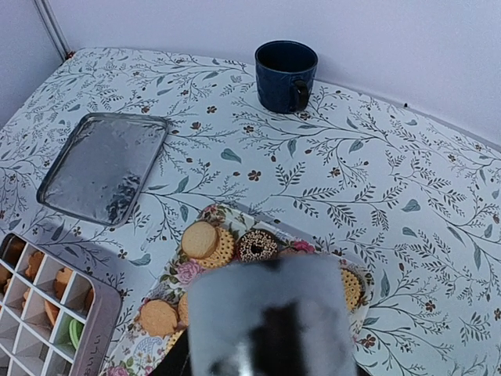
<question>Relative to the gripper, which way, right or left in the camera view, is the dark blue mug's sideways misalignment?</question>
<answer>Right.</answer>
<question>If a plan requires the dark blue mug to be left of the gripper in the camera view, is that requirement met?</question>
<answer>No.</answer>
